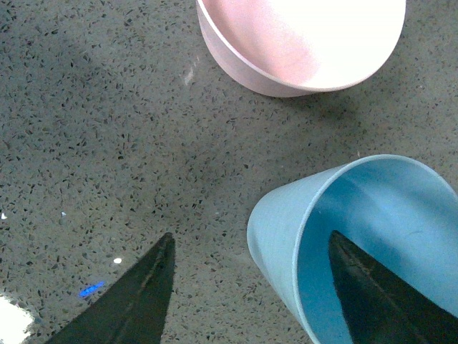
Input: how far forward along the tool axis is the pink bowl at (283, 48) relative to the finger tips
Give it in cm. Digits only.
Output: 12.8
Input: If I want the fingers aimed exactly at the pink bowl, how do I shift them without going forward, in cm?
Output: right: 2.8, up: 4.8
